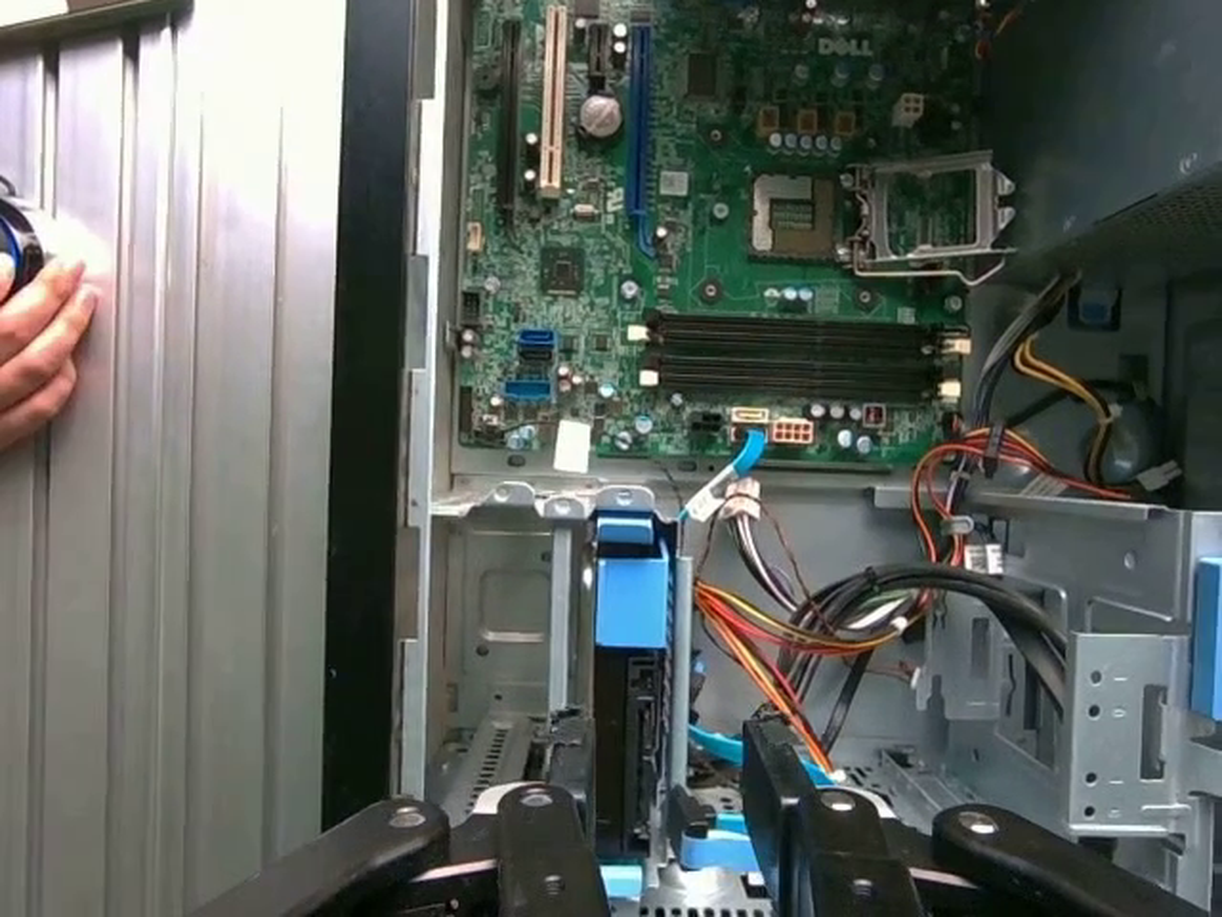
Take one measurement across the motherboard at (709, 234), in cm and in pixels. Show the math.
Actual span ≈ 24.5 cm
Edges: (463, 234), (995, 234)
Apparent span = 995 - 463 = 532 px
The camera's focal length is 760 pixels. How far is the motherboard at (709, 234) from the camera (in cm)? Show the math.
Depth = focal length × actual span / apparent span = 760 × 24.5 / 532 = 35.0 cm
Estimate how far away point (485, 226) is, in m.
0.360
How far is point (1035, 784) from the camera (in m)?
0.297
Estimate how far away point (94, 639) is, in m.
0.376
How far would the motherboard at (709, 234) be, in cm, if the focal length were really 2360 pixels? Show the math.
Depth = focal length × actual span / apparent span = 2360 × 24.5 / 532 = 108.7 cm
